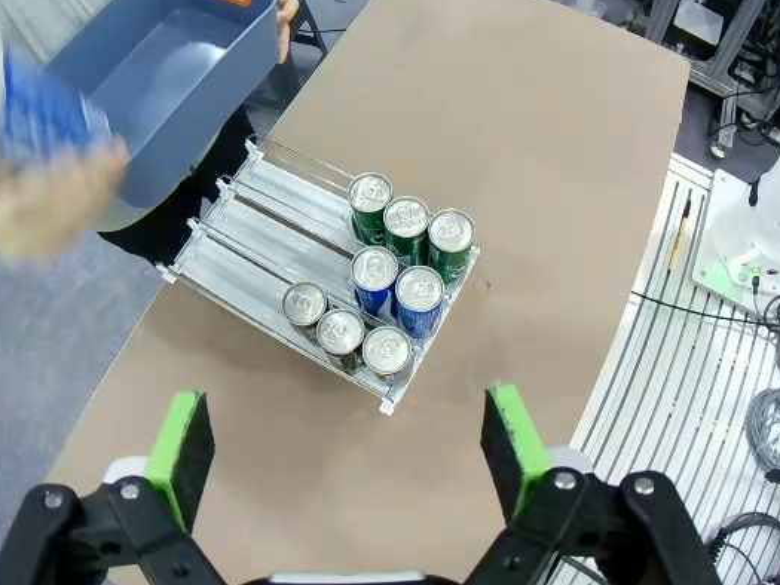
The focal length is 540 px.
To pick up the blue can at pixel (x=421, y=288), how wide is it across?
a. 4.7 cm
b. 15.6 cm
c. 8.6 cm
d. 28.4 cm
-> a
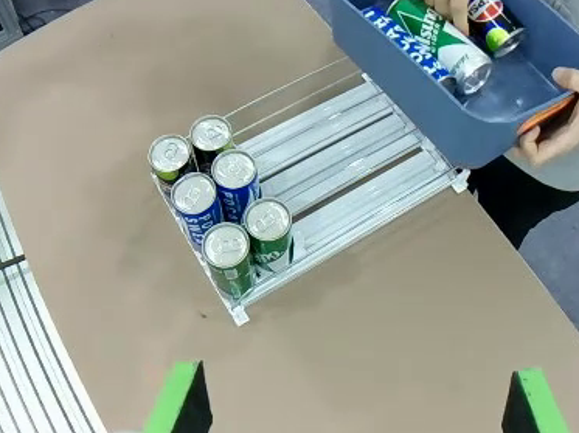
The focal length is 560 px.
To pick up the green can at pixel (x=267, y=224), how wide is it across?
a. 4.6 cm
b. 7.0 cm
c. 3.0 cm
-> a
